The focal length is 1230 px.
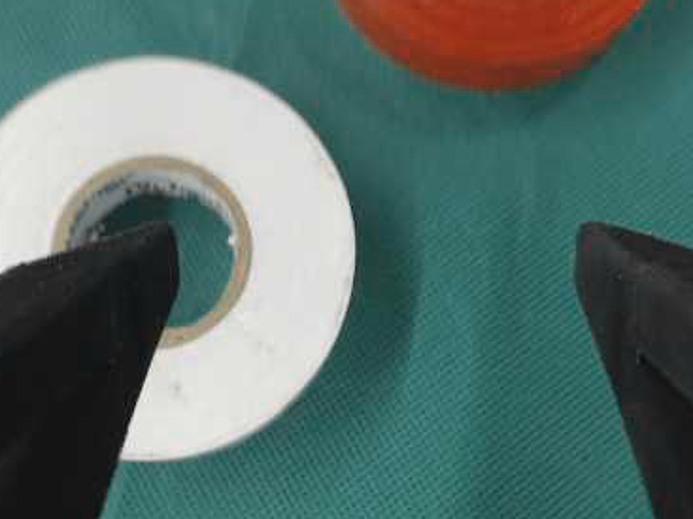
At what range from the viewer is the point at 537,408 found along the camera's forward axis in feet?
0.798

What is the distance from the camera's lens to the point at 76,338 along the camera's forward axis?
12.0 cm

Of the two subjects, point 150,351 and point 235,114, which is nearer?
point 150,351

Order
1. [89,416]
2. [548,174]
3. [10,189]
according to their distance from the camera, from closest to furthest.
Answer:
[89,416] → [10,189] → [548,174]

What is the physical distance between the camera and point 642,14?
262 millimetres

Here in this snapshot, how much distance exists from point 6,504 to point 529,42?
152 mm

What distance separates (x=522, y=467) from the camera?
241 mm

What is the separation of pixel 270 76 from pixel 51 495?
0.146m

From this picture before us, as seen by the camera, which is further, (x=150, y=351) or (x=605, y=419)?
(x=605, y=419)

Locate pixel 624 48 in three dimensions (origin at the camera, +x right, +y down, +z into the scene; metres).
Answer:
(0.059, -0.045, 0.260)

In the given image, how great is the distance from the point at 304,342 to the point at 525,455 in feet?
0.168

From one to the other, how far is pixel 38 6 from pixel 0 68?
0.051 feet

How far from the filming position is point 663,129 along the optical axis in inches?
10.10

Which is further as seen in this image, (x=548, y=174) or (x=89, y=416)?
(x=548, y=174)

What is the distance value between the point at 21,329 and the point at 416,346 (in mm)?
144

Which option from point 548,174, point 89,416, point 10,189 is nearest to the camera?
point 89,416

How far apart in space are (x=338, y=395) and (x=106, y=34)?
0.089 meters

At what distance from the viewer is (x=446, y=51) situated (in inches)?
9.44

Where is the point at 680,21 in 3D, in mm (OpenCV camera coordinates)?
(72, -51, 262)

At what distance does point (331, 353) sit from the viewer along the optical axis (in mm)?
244

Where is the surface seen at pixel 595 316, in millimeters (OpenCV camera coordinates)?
(30, 7, 148)

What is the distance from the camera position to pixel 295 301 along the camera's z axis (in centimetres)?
22.7

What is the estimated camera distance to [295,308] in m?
0.227
